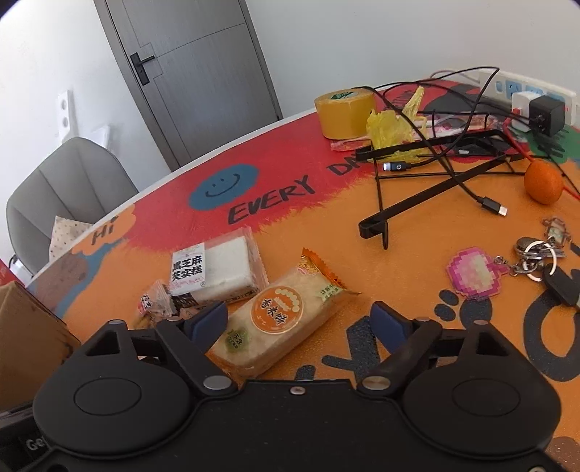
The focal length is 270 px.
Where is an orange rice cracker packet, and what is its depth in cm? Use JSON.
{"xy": [294, 305], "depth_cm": 15.4}
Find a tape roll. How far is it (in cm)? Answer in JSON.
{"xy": [343, 112], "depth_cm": 30.4}
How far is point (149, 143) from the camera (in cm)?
153.9
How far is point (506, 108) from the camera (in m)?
0.290
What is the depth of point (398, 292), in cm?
16.7
